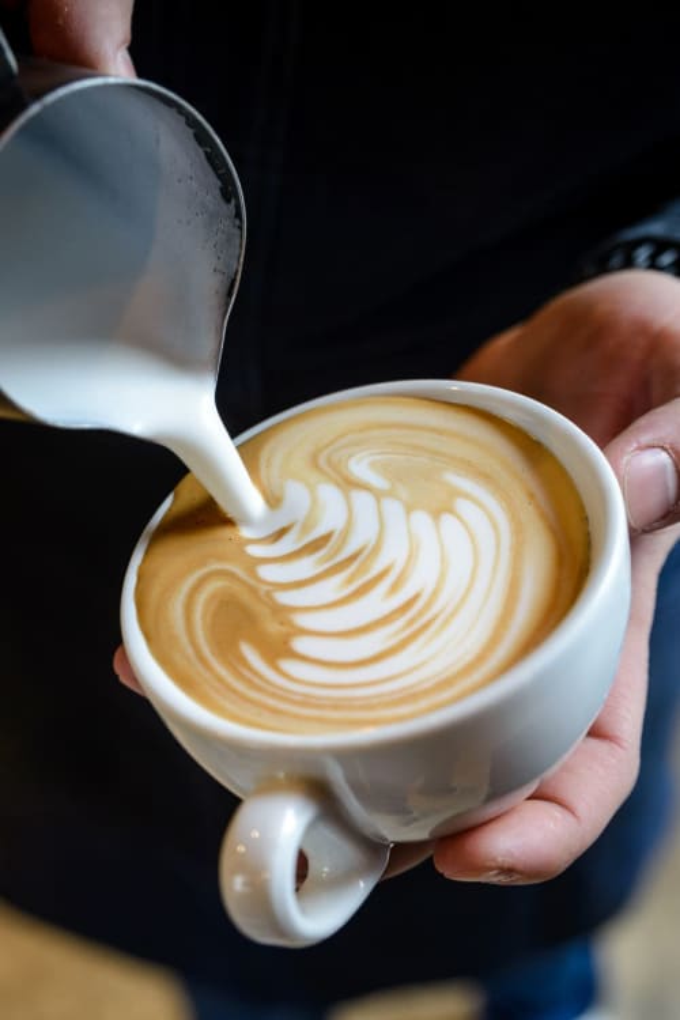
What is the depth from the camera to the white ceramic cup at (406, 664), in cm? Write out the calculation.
Edge pixels: (342, 390), (339, 931)
True span parallel to the image plane ≈ 10.6 cm
Span in pixels = √((342 - 339)² + (931 - 390)²) = 541 px
Focal length ≈ 2100 px
Distance from the camera = focal length · true span / span in pixels = 2100 · 10.6 / 541 = 41.1 cm
